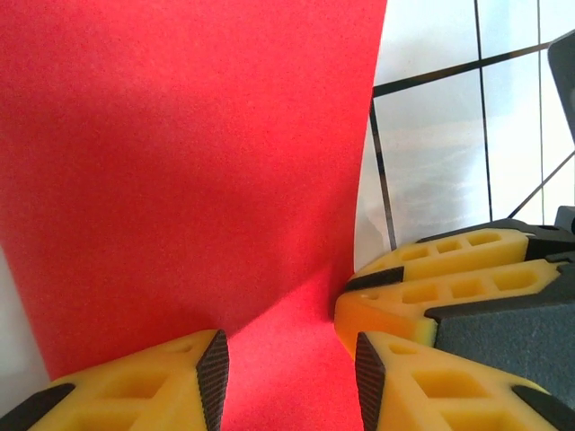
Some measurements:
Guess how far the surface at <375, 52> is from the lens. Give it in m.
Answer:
about 0.130m
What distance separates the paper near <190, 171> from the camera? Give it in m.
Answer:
about 0.083m
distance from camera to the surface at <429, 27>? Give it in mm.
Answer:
about 154mm
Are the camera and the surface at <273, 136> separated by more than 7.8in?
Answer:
no
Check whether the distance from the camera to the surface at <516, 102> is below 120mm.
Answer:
no
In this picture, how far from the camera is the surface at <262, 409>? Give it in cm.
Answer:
about 11.0cm
